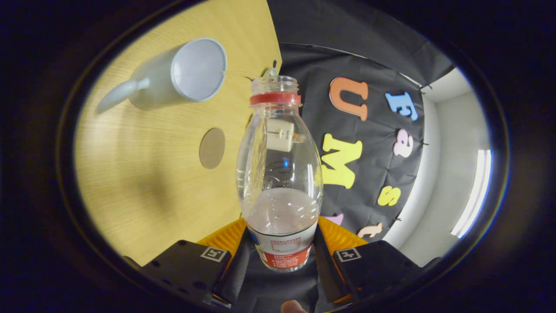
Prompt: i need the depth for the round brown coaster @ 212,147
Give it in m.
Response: 0.327

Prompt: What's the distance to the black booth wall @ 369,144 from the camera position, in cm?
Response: 87.2

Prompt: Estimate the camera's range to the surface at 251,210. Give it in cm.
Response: 9.2

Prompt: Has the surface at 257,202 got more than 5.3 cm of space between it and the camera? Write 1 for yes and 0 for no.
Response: 1

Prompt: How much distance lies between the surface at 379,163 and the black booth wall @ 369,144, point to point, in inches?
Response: 7.6

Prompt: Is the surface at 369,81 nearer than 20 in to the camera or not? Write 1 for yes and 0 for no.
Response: 0

